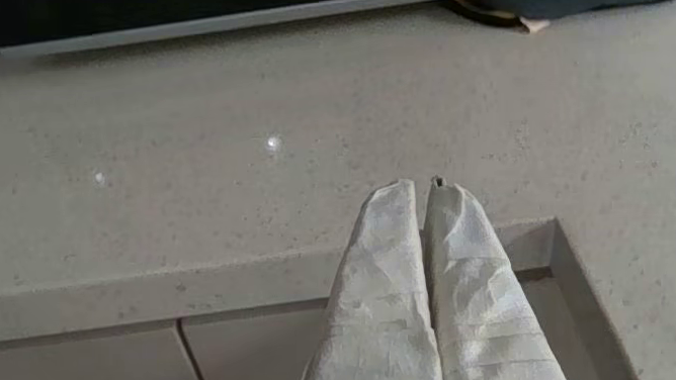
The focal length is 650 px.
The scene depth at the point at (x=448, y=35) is 512mm.
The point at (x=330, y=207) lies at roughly 372mm from the camera.
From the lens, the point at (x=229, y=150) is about 426mm away.
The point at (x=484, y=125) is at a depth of 418mm.
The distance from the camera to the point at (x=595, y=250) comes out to 324mm.
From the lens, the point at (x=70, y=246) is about 370mm away.
